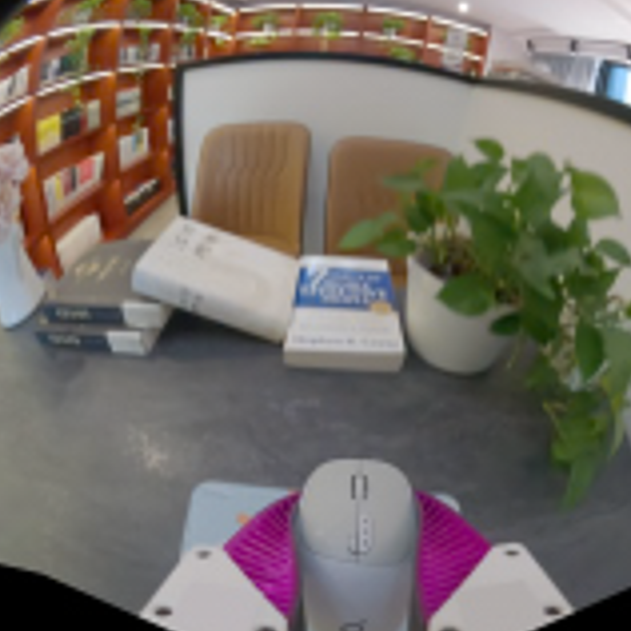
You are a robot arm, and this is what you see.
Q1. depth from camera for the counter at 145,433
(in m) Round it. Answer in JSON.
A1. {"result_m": 0.33}

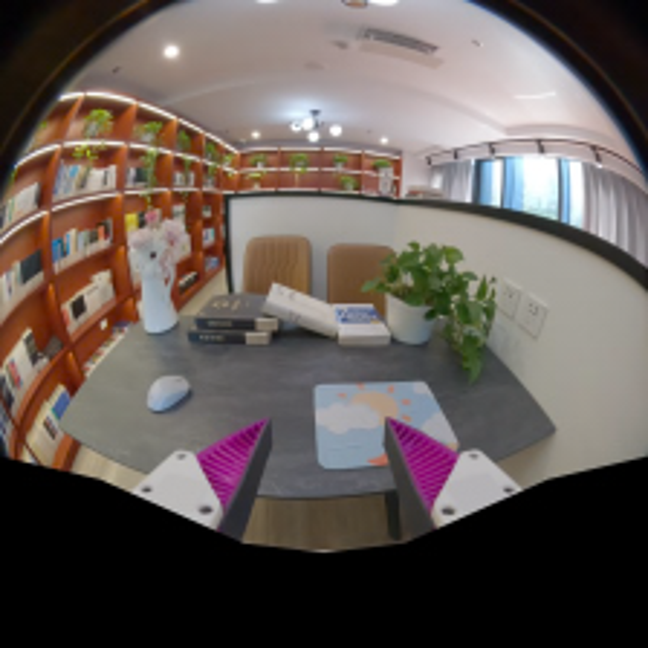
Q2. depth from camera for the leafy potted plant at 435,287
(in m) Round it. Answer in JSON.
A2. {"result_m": 0.52}

